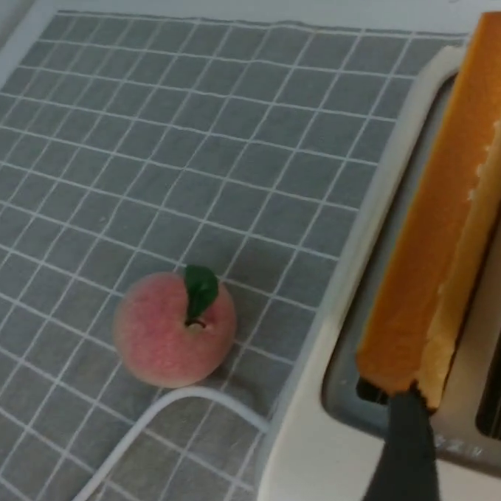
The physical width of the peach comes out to 8 centimeters.
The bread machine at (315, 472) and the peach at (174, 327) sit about 23 centimeters from each other.
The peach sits 42 centimeters from the camera.
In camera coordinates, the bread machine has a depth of 22 centimeters.
